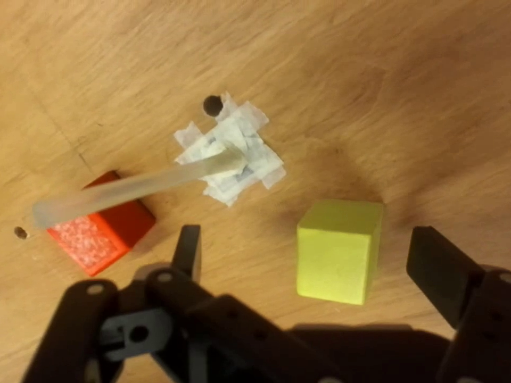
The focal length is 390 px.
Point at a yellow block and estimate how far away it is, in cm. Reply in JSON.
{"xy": [335, 258], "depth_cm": 15.2}
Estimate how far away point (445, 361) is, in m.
0.074
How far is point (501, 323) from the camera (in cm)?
8.8
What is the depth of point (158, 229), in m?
0.214
